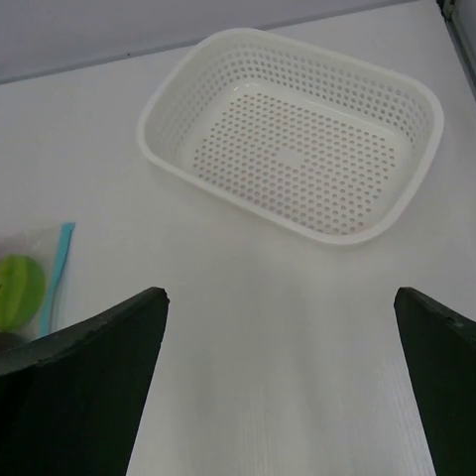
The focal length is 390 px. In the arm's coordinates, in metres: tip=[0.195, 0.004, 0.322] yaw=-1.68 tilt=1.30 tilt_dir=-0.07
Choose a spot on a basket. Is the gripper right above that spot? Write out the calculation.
Basket: pixel (316, 139)
Spot straight below the gripper: (321, 374)
Gap right in the image ≈ 0.005 m
Gap up in the image ≈ 0.314 m
Image right, in the arm's axes = (cos(yaw), sin(yaw)) = (cos(-1.68), sin(-1.68)) = (-0.109, -0.994)
Image up, in the arm's axes = (-sin(yaw), cos(yaw)) = (0.994, -0.109)
Move = gap right × image right + gap up × image up = 0.005 × (-0.109, -0.994) + 0.314 × (0.994, -0.109) = (0.312, -0.039) m
Goal = tip + move = (0.195, 0.004) + (0.312, -0.039) = (0.507, -0.035) m
Distance to move = √(0.312² + (-0.039)²) = 0.314 m
Lined up (within 0.02 m)? 0.314 ≥ 0.02, so no
